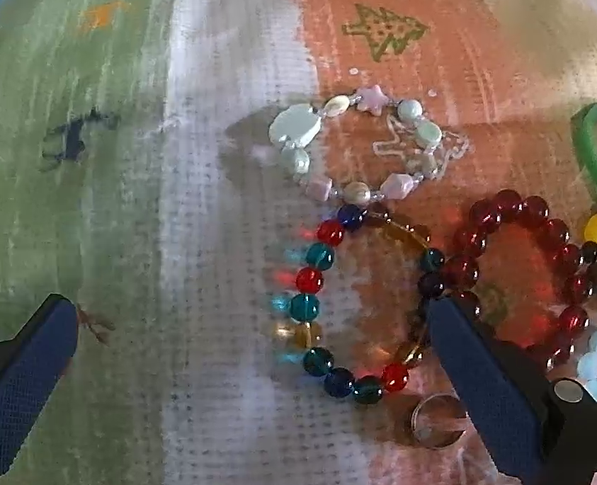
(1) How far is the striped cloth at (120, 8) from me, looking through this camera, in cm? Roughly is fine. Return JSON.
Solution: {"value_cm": 19}
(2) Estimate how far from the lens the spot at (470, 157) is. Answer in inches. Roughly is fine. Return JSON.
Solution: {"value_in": 7}
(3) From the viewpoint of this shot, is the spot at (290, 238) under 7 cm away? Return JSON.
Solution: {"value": false}
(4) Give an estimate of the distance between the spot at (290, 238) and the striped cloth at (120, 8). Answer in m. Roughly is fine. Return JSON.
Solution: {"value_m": 0.15}
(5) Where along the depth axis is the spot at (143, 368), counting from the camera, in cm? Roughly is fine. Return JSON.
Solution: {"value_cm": 13}
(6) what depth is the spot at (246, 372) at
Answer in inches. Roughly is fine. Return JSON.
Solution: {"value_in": 5}
